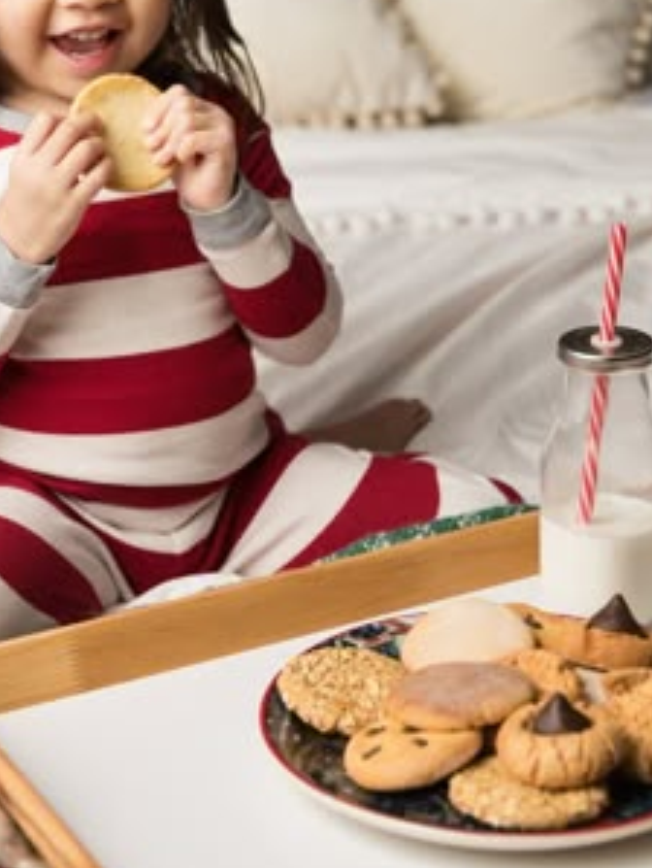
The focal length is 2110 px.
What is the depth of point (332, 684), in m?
1.09
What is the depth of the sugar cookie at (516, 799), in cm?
96.2
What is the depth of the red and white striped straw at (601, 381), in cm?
119.1
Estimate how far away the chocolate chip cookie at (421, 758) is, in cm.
100.0
